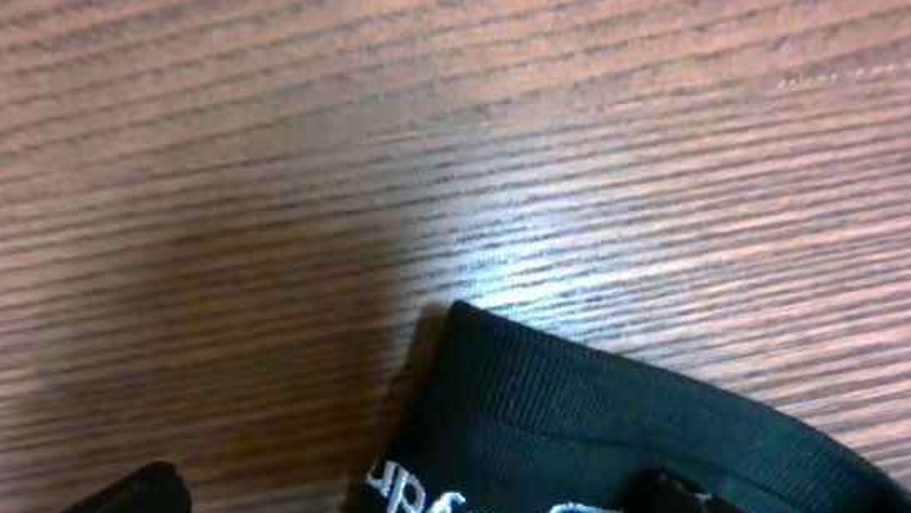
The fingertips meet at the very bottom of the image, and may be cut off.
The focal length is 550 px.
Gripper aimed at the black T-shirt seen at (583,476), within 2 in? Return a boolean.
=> True
